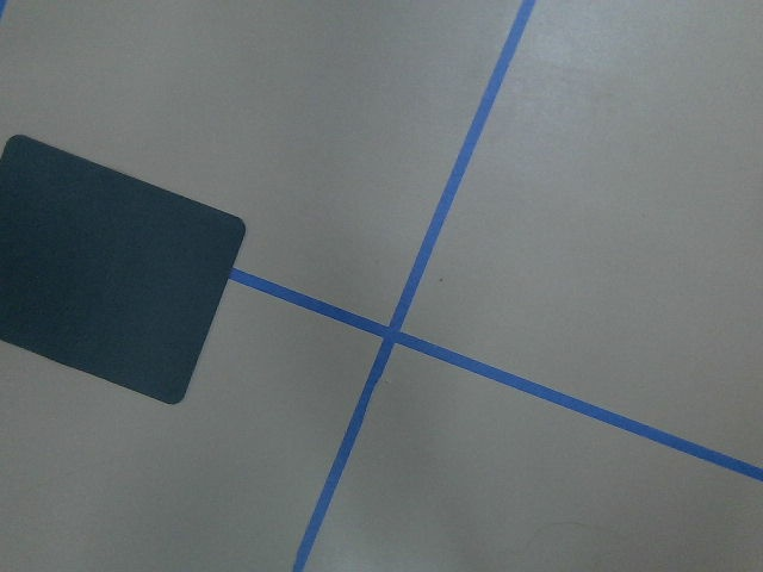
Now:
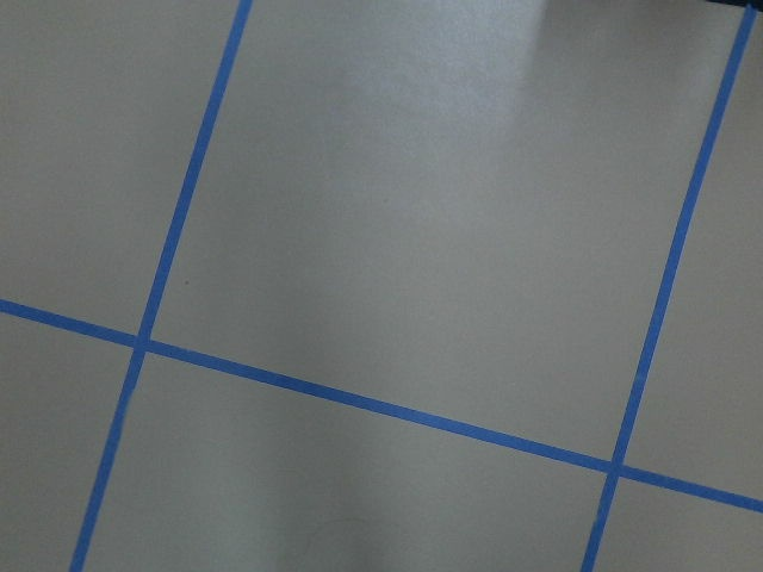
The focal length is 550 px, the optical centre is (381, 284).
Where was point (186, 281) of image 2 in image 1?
[439, 280]
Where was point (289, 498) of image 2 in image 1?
[513, 493]
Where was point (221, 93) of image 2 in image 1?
[491, 101]
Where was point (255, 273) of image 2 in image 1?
[506, 279]
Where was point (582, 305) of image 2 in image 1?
out of view
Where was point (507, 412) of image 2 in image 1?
[728, 434]
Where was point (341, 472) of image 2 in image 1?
[565, 474]
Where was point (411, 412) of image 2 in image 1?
[638, 425]
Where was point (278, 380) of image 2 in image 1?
[516, 382]
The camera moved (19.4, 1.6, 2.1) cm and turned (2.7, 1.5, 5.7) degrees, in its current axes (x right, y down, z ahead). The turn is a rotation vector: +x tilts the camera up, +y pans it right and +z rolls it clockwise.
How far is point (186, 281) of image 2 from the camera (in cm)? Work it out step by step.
Same point in image 1: (439, 280)
Lens distortion: small
Without the rotation = (439, 280) rotated by (-2.7, -1.5, -5.7) degrees = (425, 301)
Disparity in x = 425 - 186 = 239 px
Pixels from centre = 425 - 381 = 44 px
Depth = (focal length * move right - pixels from centre * move ahead) / disparity = (550 * 19.4 - 44 * 2.1) / 239 = (10670 - 92.4) / 239 = 10577.6 / 239 = 44.3 cm
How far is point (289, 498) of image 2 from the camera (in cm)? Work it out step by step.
Same point in image 1: (513, 493)
Lens distortion: small
Without the rotation = (513, 493) rotated by (-2.7, -1.5, -5.7) degrees = (522, 508)
Disparity in x = 522 - 289 = 233 px
Pixels from centre = 522 - 381 = 141 px
Depth = (focal length * move right - pixels from centre * move ahead) / disparity = (550 * 19.4 - 141 * 2.1) / 233 = (10670 - 296.1) / 233 = 10373.9 / 233 = 44.5 cm
